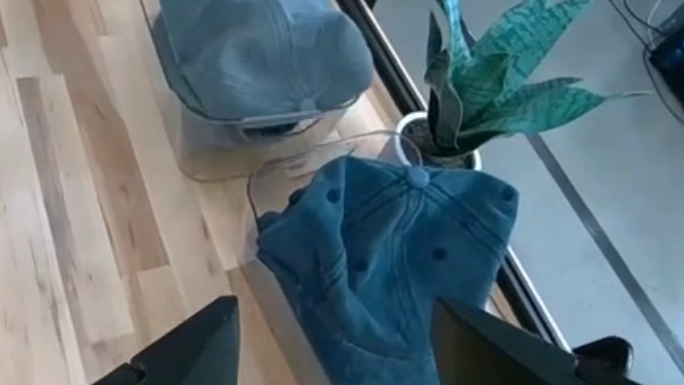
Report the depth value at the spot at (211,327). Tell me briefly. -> Roughly 83 millimeters.
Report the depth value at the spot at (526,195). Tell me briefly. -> Roughly 1874 millimeters.
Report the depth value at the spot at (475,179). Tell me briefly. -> Roughly 391 millimeters.
